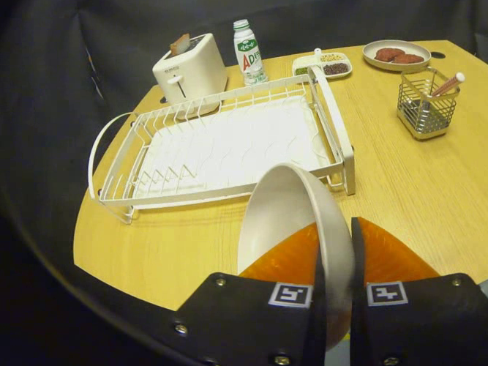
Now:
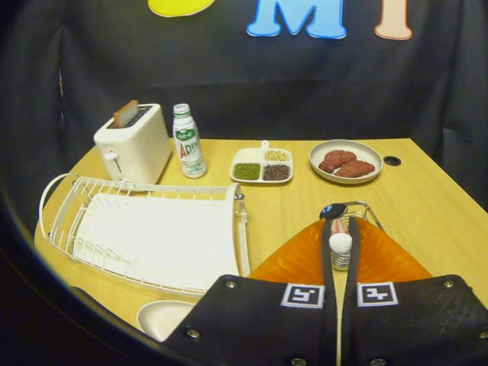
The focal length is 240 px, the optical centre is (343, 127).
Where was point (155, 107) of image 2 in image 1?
[208, 36]
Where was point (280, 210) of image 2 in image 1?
[349, 97]
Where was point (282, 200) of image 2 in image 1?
[348, 89]
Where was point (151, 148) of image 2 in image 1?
[212, 67]
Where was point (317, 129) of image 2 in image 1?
[361, 39]
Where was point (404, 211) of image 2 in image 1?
[461, 91]
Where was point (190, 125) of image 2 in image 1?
[251, 36]
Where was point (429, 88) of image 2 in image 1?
[456, 2]
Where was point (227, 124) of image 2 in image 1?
[274, 44]
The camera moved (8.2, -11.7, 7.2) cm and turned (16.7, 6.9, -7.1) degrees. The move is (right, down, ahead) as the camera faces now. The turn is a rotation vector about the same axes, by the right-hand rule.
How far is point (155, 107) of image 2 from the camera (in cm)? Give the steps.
Same point in image 1: (208, 36)
Lens distortion: too large to triangulate
Depth ~ 45.4 cm
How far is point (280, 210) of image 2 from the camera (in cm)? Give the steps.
Same point in image 1: (349, 97)
Lens distortion: too large to triangulate
Depth ~ 44.2 cm
